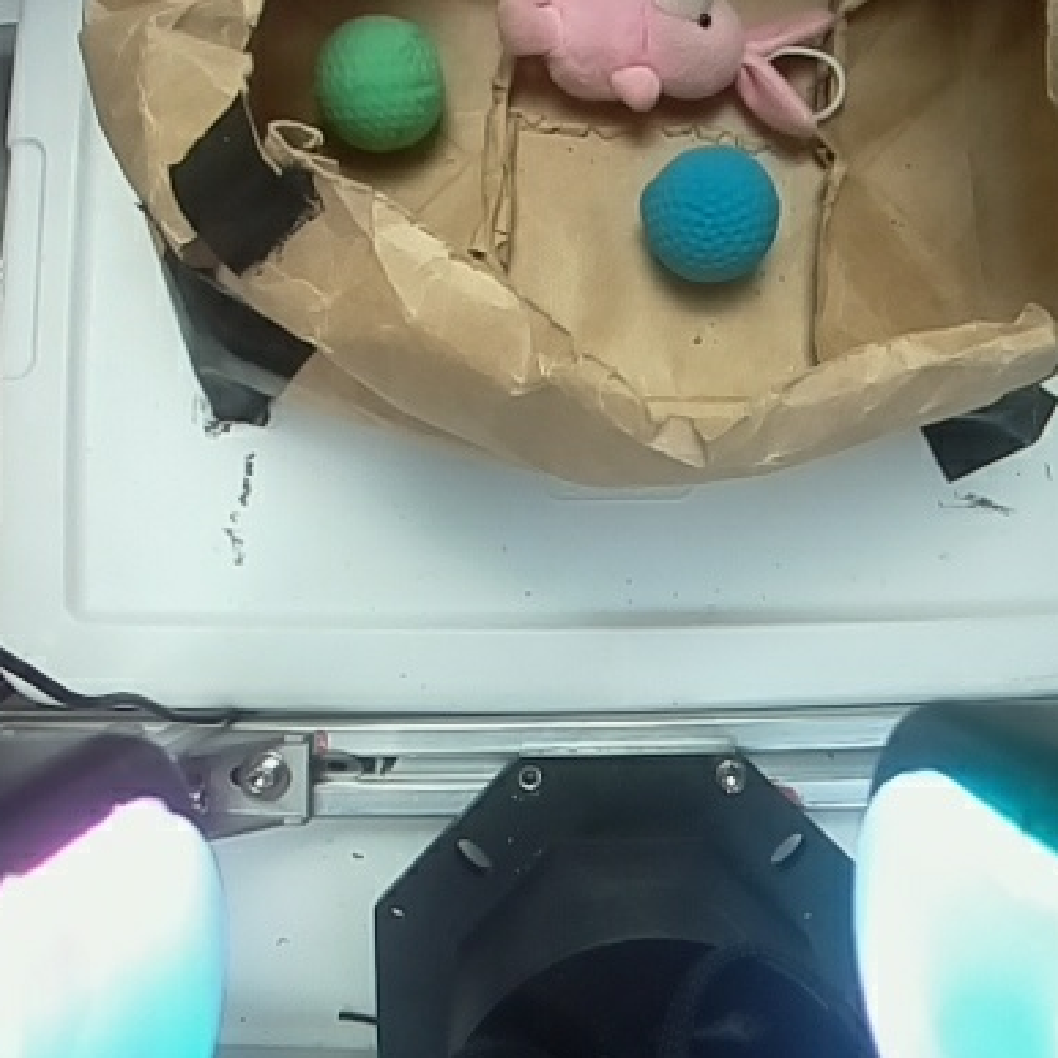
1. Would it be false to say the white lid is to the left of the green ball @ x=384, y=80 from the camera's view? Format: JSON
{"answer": "yes"}
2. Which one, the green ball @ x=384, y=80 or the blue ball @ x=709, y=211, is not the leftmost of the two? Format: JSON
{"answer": "the blue ball"}
